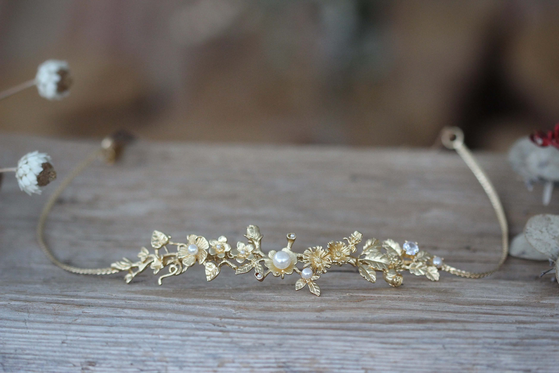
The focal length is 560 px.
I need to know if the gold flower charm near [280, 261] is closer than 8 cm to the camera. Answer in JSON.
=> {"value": false}
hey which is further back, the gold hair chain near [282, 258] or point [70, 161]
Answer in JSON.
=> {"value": "point [70, 161]"}
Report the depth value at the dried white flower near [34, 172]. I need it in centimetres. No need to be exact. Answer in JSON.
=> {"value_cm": 19}
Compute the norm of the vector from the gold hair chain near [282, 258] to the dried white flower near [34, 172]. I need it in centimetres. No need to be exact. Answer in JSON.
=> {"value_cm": 9}
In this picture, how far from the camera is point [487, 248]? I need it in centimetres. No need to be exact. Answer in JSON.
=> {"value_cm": 22}
